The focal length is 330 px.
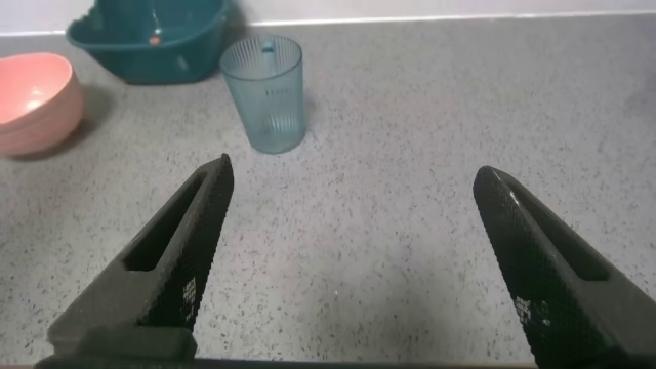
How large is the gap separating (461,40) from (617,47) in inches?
9.33

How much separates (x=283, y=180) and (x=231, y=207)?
0.06m

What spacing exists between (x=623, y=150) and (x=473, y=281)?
0.874ft

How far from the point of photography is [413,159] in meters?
0.39

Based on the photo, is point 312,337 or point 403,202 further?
point 403,202

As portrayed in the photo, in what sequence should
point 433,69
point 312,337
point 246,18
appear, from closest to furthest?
point 312,337 < point 433,69 < point 246,18

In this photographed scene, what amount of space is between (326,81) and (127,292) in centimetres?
45.8

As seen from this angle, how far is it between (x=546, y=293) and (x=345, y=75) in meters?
0.46

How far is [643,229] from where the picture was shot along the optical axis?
0.32 metres

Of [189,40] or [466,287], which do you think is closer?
[466,287]

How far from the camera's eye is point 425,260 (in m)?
0.31

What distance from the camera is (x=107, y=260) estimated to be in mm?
320

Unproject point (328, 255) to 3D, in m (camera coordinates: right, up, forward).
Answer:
(0.003, -0.064, 0.315)

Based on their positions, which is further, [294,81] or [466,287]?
[294,81]

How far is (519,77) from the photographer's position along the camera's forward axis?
47.9 centimetres

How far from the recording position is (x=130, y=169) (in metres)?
0.39

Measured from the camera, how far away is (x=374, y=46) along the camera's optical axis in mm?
547

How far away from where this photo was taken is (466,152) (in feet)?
1.28

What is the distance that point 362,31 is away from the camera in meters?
0.58

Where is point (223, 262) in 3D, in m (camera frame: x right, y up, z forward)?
(-0.096, -0.071, 0.315)

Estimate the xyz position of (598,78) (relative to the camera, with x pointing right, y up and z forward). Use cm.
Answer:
(39.0, 15.7, 47.1)

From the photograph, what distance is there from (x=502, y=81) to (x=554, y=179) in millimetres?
184

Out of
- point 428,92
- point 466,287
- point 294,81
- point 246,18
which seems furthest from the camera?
point 246,18
